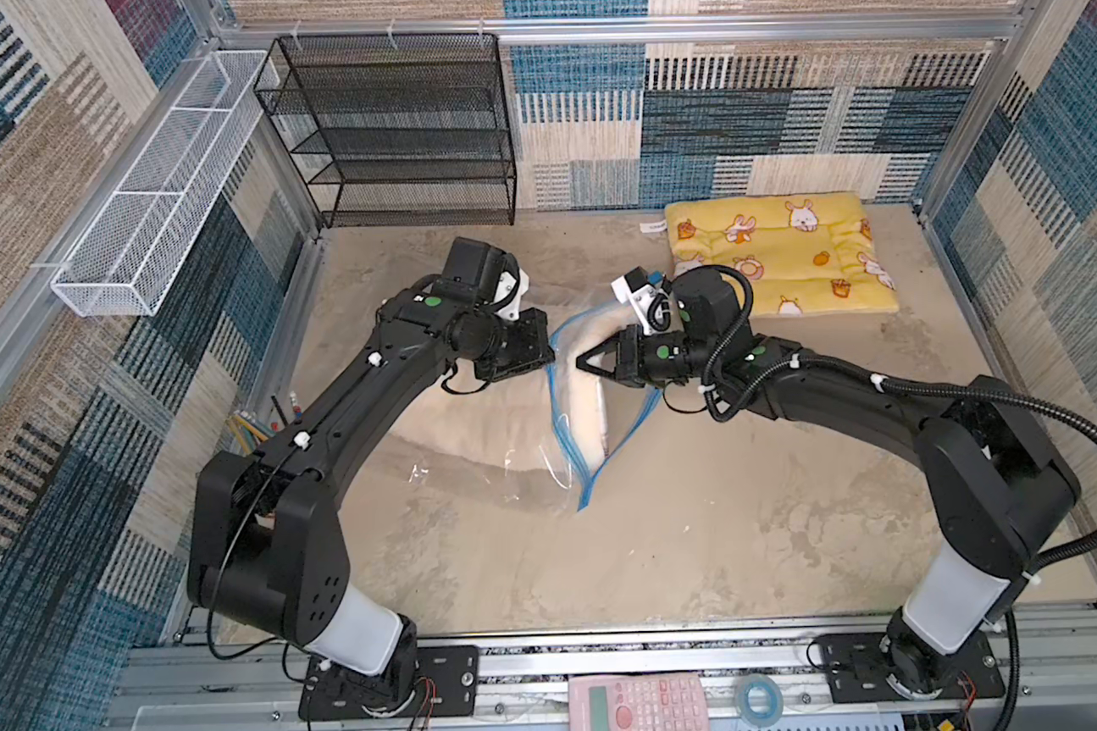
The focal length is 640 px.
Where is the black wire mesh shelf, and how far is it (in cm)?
(385, 130), 110.8 cm
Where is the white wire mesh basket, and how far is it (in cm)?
(132, 253), 71.9 cm
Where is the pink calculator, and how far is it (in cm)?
(611, 717), 71.5 cm
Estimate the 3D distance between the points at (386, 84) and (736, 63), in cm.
56.6
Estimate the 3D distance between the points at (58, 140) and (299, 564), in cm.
56.2
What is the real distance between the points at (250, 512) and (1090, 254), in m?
1.014
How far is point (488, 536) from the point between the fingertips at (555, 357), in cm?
25.6
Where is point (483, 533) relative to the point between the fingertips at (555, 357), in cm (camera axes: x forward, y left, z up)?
1.1, 9.7, -23.7
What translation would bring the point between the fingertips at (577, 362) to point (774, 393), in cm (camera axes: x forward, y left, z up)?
-18.8, -20.3, -0.6
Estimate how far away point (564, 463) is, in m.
0.797
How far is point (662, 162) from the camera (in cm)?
118.5
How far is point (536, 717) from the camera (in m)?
0.730
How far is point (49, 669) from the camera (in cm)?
66.5
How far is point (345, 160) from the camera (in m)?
1.157
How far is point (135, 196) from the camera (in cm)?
73.8
